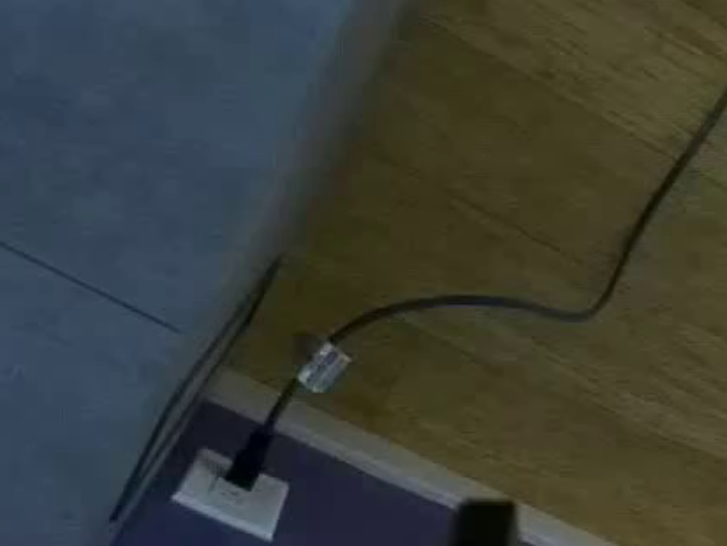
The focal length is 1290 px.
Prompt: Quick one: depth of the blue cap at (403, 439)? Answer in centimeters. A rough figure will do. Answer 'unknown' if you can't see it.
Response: unknown

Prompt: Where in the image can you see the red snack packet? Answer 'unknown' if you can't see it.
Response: unknown

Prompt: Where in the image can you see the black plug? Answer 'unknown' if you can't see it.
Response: (247, 455)

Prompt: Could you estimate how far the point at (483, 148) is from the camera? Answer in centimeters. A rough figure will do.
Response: That's 141 centimetres.

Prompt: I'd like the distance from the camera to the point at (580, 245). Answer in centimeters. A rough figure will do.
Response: Looks like 143 centimetres.

